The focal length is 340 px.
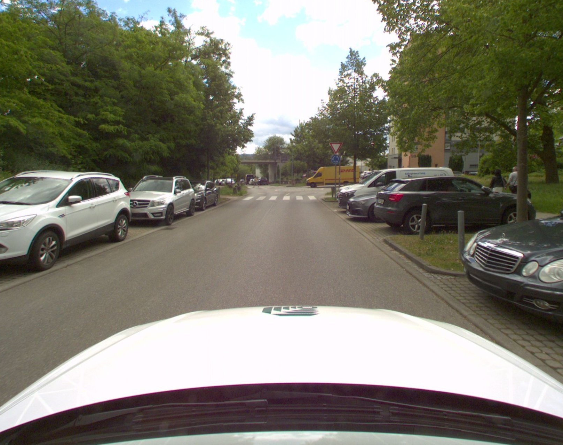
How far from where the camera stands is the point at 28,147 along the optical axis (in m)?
14.5

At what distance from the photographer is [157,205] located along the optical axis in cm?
1110

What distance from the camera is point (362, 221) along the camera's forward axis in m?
11.7

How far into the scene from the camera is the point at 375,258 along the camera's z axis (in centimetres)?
664

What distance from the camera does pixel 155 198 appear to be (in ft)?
36.7

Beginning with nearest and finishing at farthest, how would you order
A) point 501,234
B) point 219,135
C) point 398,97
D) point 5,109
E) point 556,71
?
point 501,234, point 556,71, point 398,97, point 5,109, point 219,135

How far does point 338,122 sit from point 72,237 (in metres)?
19.6

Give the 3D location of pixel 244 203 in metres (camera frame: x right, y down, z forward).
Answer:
(-2.40, -1.24, 21.56)

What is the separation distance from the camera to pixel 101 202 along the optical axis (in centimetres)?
758

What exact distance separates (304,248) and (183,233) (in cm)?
430

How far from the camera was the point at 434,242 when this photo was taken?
7264 mm

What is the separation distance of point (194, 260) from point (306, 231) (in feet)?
13.1

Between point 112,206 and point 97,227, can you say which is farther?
point 112,206

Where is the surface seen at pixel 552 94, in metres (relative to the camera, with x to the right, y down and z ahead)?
(5.92, -2.75, 7.01)

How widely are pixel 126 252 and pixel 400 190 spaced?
6781 mm

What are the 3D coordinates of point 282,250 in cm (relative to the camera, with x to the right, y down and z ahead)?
(2, 58, 747)

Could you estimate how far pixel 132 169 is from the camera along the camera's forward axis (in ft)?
59.0

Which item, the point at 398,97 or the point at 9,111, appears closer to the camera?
the point at 398,97

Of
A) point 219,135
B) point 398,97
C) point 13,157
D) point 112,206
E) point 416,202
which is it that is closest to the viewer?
point 398,97

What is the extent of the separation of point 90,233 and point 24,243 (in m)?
1.82

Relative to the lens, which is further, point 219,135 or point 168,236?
point 219,135

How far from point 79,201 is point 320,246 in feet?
16.6

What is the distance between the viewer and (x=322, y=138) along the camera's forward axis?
23.2m
